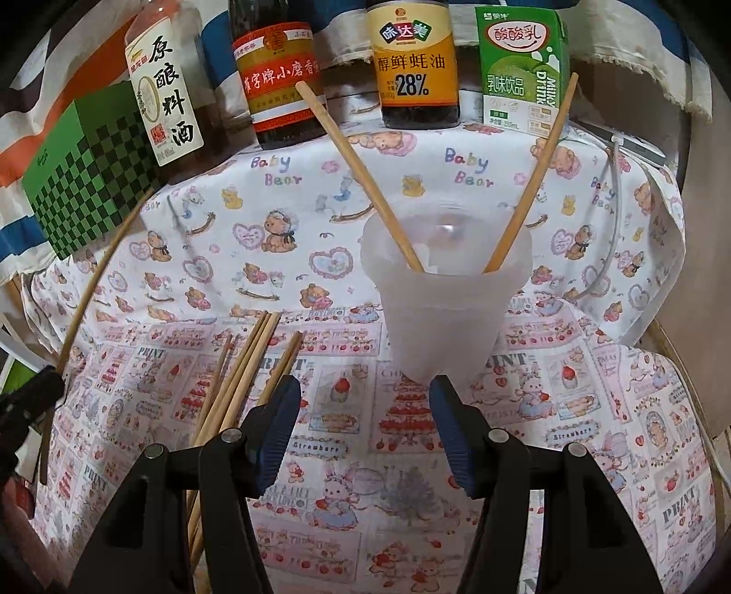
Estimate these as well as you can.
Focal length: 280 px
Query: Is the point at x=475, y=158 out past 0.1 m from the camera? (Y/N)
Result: Y.
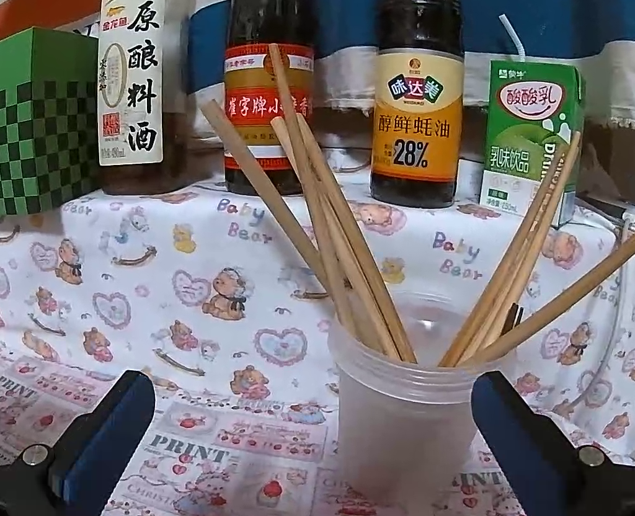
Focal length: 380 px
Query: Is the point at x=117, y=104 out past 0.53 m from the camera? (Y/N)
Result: N.
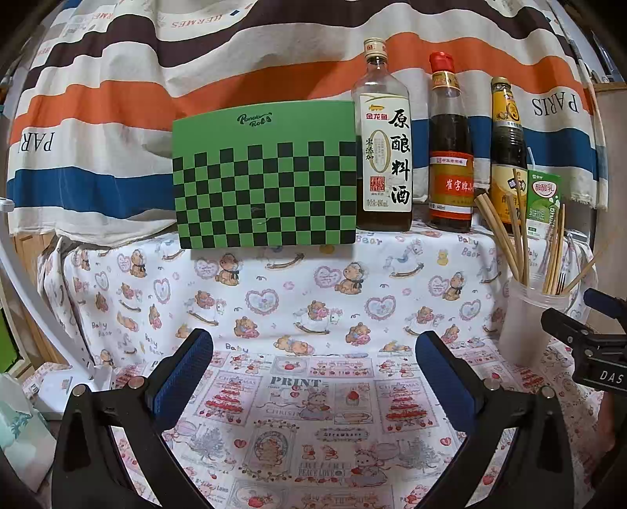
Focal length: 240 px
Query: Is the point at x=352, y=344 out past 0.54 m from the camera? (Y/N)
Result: N.
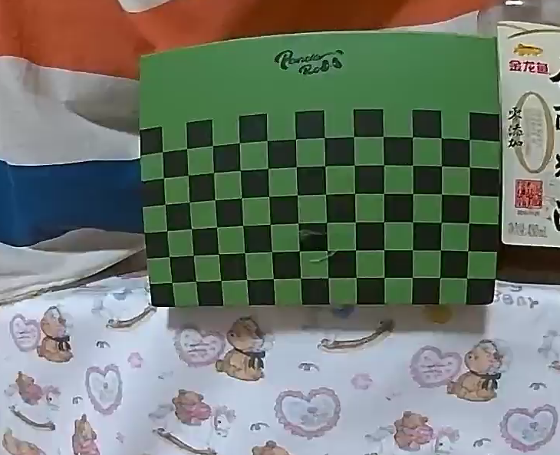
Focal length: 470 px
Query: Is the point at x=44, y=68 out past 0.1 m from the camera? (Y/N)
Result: Y.
